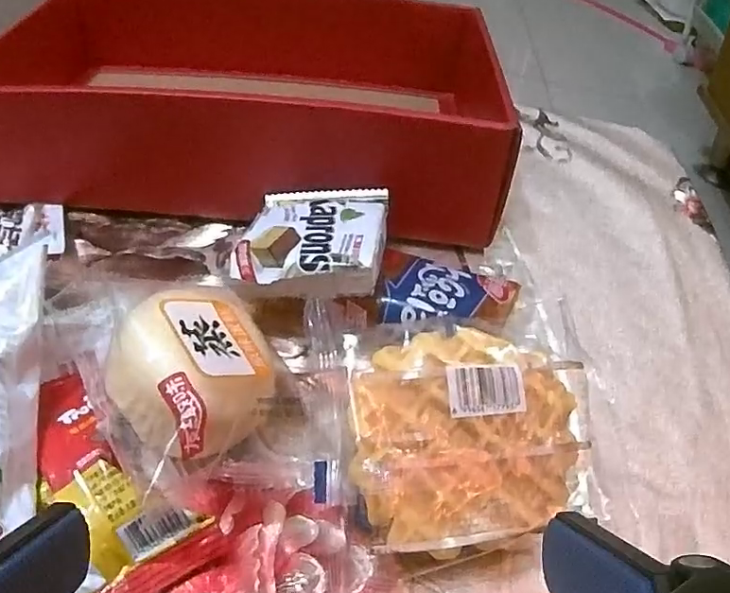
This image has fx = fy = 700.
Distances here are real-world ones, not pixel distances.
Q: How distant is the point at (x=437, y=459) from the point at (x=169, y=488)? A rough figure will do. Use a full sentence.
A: In the real scene, the point at (x=169, y=488) and the point at (x=437, y=459) are separated by 9 cm, point to point.
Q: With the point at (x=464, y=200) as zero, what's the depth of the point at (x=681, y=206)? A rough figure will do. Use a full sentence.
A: Compared with the point at (x=464, y=200), the point at (x=681, y=206) is farther from the lens by 8 cm.
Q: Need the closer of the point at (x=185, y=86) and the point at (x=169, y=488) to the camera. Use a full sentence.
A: When the point at (x=185, y=86) and the point at (x=169, y=488) are compared by distance to the camera, the closer is the point at (x=169, y=488).
